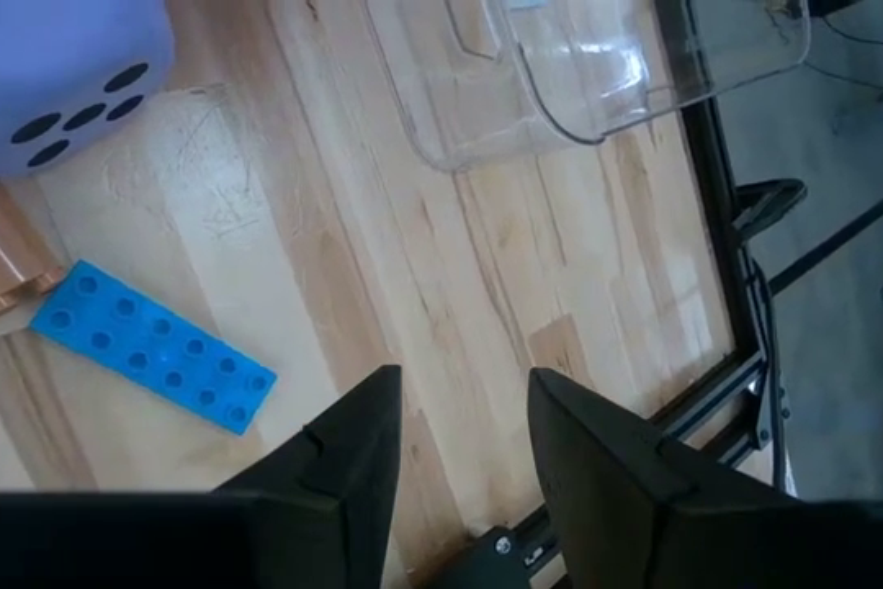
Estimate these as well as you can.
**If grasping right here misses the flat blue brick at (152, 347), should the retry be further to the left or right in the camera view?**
left

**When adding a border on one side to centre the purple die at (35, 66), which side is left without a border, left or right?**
right

